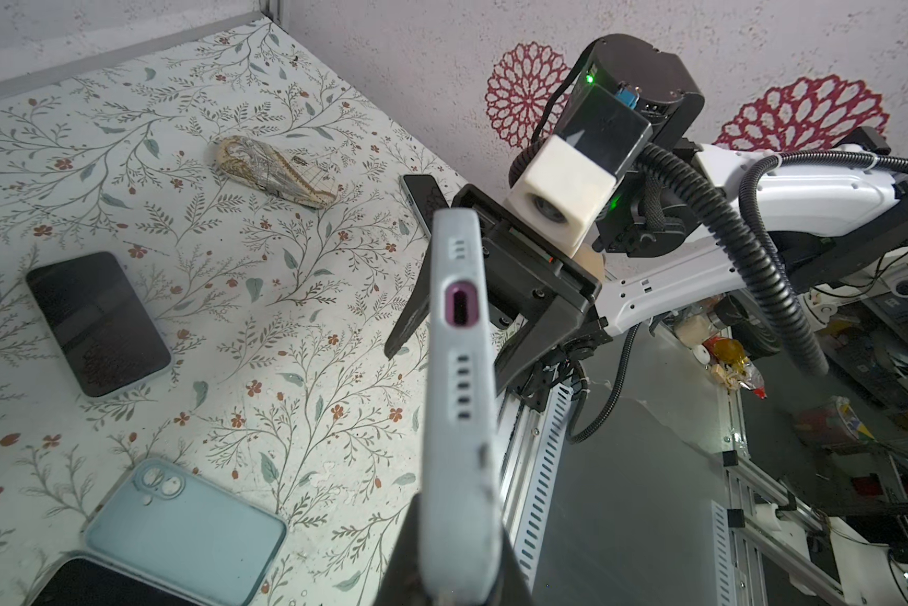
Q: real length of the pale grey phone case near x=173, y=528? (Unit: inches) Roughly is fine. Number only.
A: 6
